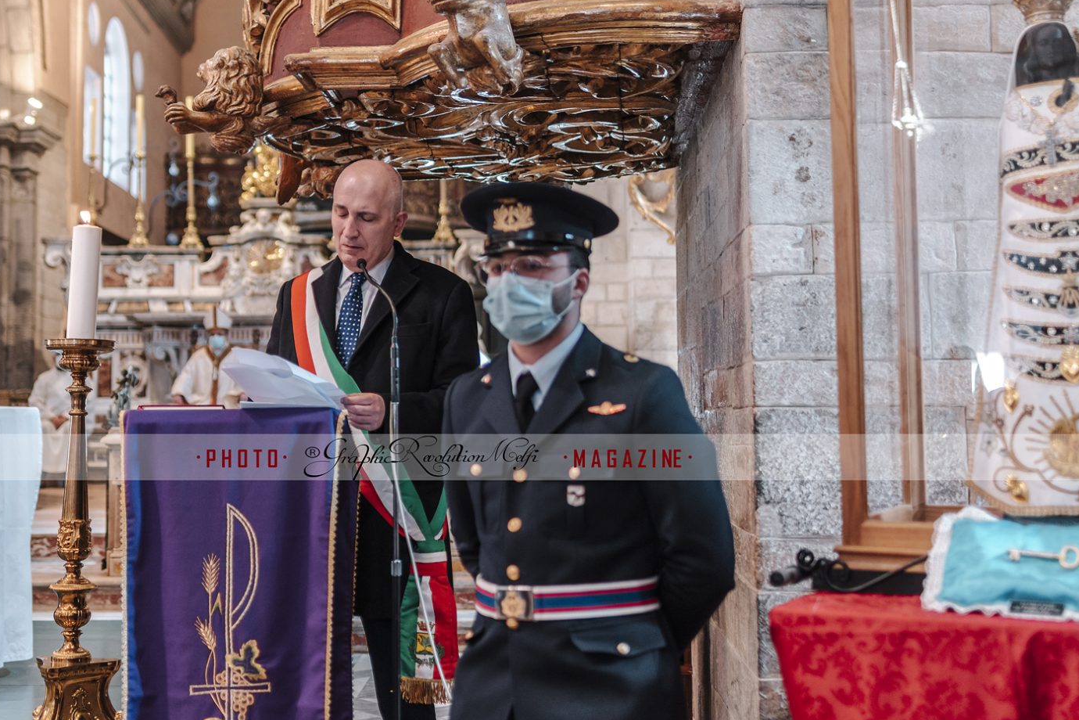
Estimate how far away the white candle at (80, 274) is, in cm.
334.2
